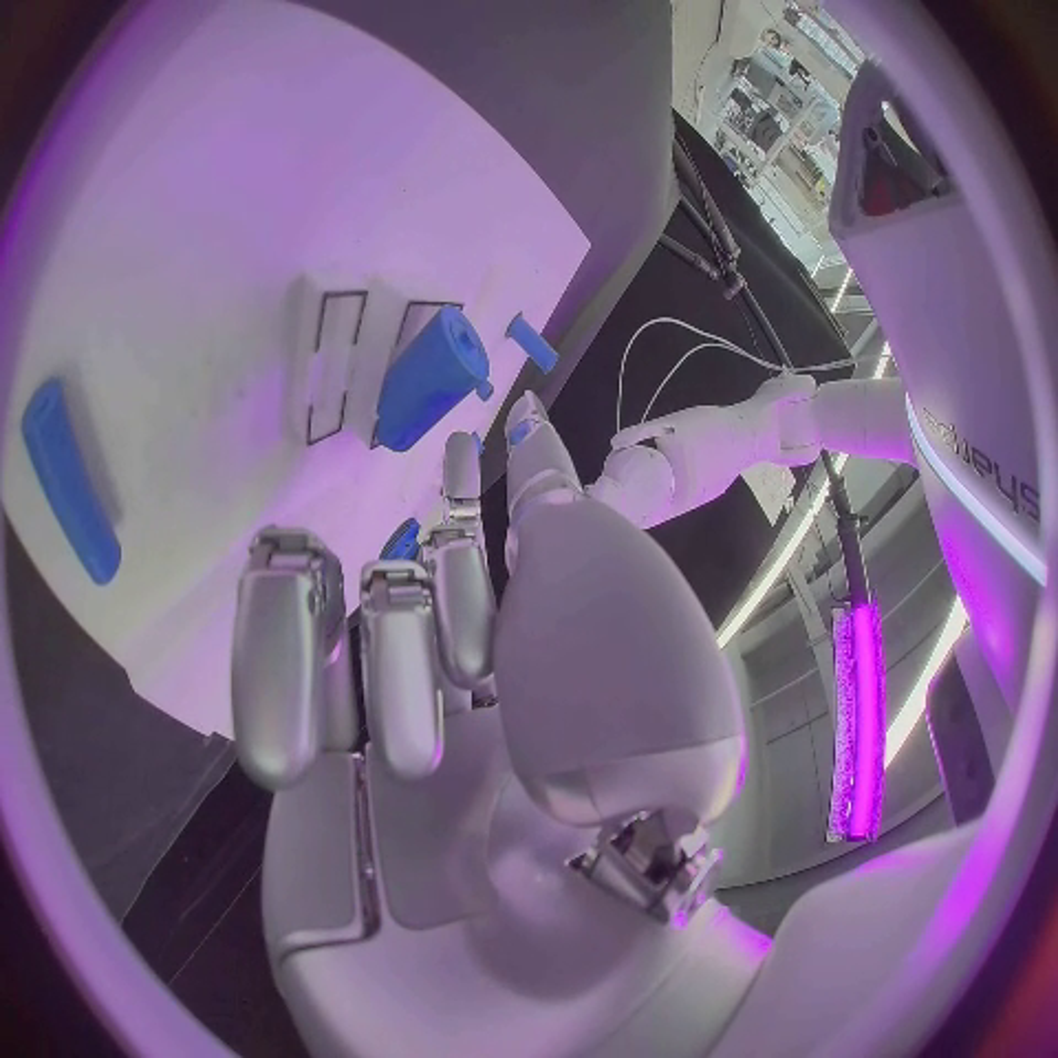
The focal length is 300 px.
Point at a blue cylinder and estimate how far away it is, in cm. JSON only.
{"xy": [446, 362], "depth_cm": 11.2}
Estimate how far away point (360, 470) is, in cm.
17.4
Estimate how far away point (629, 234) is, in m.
0.321
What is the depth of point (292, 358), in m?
0.082
